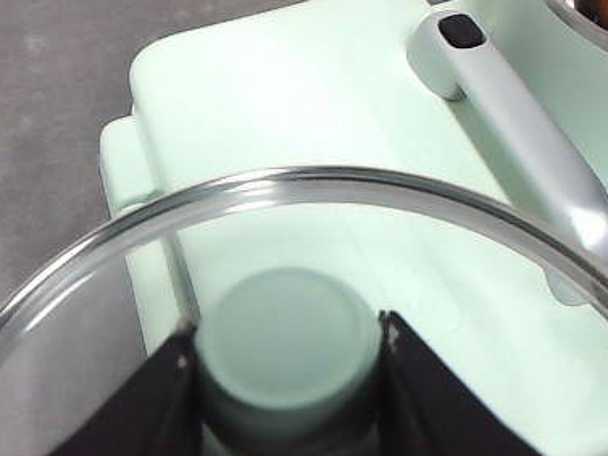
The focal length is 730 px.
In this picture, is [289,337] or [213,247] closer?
[289,337]

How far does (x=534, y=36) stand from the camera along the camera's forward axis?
0.330 meters

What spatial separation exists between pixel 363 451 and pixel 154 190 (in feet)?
0.774

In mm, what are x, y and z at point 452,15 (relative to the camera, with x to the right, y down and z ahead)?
(67, -97, 328)

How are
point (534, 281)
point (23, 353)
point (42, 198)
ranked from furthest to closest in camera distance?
point (42, 198), point (534, 281), point (23, 353)

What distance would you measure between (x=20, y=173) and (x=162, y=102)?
134 millimetres

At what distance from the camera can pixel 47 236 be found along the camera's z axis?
0.408 metres

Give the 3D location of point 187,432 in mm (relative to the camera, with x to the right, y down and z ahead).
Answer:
(-15, 27, 100)

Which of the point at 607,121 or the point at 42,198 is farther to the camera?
the point at 42,198

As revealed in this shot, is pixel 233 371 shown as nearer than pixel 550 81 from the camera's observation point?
Yes

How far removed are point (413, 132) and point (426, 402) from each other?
0.254 m

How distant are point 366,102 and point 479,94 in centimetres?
6.0

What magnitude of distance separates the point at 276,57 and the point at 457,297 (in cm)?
15.7

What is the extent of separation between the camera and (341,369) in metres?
0.105

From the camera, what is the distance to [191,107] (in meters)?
0.345

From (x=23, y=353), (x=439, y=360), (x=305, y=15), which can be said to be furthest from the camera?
(x=305, y=15)

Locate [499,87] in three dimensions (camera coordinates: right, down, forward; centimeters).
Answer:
(8.1, -5.8, 30.2)

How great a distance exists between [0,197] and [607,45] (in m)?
0.328

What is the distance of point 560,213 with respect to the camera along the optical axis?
10.84 inches

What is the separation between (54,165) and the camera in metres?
0.435

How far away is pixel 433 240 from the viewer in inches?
11.38

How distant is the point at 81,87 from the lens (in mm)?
468

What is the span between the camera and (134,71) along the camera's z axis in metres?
0.360
